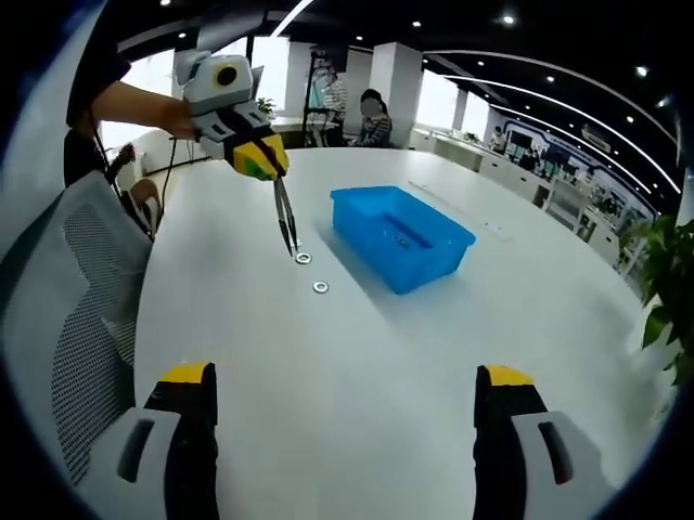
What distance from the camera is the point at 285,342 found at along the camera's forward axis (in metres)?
0.175

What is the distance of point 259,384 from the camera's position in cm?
14.3

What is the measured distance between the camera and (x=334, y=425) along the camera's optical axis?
0.416ft

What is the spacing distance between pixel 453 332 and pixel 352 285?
11.4cm

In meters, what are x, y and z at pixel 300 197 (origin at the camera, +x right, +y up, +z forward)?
(-0.087, 0.124, 0.406)

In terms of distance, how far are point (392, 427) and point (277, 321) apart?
129mm

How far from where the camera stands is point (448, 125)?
4705 millimetres

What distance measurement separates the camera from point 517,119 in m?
4.099

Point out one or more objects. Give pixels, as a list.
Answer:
- tweezers (286, 222)

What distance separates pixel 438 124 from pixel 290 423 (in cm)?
615.9

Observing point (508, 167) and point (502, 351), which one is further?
point (508, 167)

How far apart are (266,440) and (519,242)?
523 millimetres

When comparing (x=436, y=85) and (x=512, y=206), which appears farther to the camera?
(x=436, y=85)

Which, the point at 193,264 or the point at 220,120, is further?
the point at 193,264

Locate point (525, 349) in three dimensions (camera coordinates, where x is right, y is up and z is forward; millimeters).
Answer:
(192, -92, 180)

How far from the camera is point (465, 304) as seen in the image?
0.229m

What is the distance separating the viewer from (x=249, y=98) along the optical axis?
0.201 meters

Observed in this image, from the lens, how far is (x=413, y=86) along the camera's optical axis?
3370 millimetres
